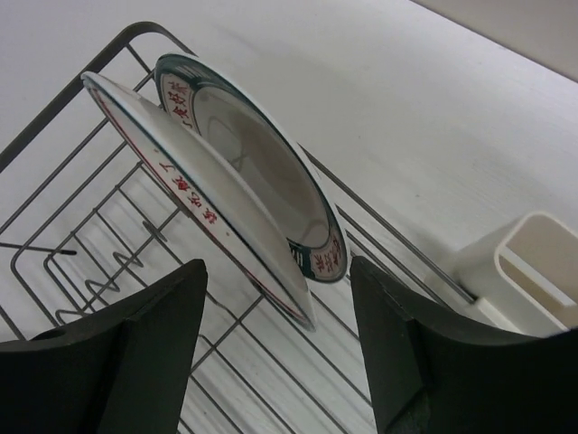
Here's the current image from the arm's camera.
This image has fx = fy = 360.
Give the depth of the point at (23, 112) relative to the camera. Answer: 38.6 cm
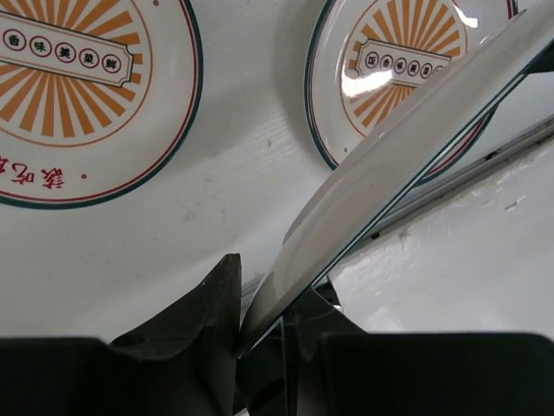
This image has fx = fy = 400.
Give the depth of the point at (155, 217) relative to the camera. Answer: 30.4 cm
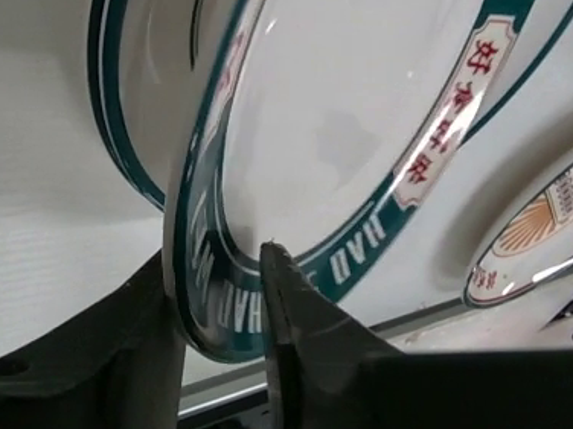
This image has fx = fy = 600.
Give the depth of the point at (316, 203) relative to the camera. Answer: 21.4 cm
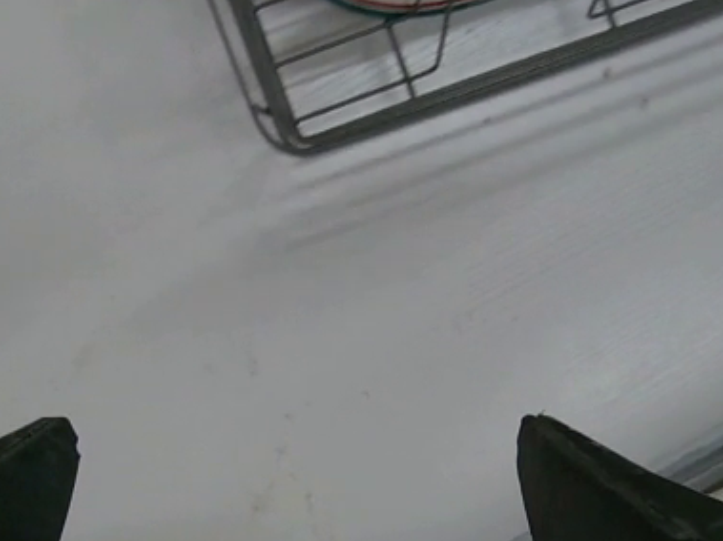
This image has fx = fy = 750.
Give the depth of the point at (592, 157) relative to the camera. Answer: 42.6 cm
